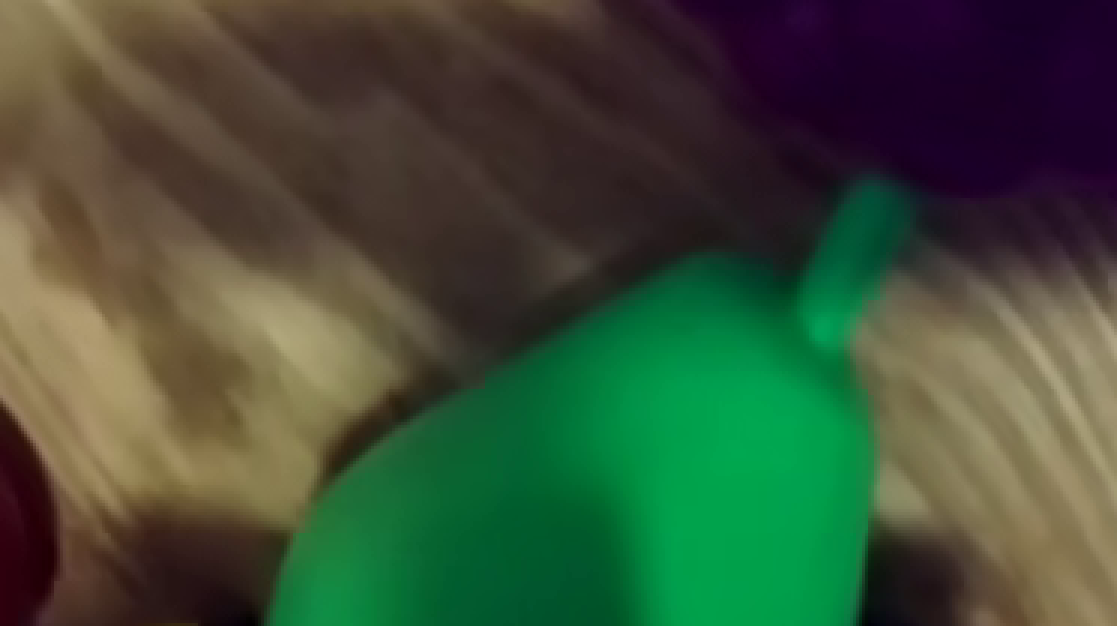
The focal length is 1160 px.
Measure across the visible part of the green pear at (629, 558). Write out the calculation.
Real size ≈ 5.9 cm
Edges: (308, 520), (864, 587)
Size in pixels = √((864 − 308)² + (587 − 520)²) = 560 px
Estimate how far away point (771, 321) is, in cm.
12.1
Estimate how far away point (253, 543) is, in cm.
17.0
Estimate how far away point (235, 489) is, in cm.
16.9
